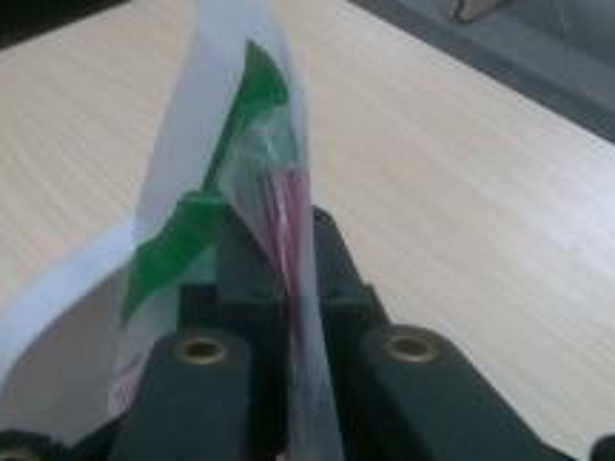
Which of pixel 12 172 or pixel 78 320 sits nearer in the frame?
pixel 78 320

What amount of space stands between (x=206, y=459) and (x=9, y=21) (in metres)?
0.758

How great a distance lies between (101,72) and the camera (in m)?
0.455

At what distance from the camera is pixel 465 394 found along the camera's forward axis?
66 millimetres

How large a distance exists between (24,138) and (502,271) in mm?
317

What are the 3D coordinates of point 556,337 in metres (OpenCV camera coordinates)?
(0.132, 0.057, 0.362)

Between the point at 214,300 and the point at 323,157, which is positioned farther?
the point at 323,157

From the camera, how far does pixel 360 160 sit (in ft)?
1.413

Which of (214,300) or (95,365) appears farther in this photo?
(95,365)

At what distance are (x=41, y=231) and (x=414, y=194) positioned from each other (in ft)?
0.776

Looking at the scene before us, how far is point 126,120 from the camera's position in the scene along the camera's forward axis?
1.388 ft

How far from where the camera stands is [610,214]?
16.99 inches

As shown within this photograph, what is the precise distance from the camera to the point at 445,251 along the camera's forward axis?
0.390 metres

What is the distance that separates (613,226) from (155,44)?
0.353 m

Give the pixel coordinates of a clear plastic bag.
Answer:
(234, 149)

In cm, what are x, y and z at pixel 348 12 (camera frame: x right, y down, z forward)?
(3.5, -19.3, 55.2)

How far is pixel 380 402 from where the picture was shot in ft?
0.218

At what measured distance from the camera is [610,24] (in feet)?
6.322
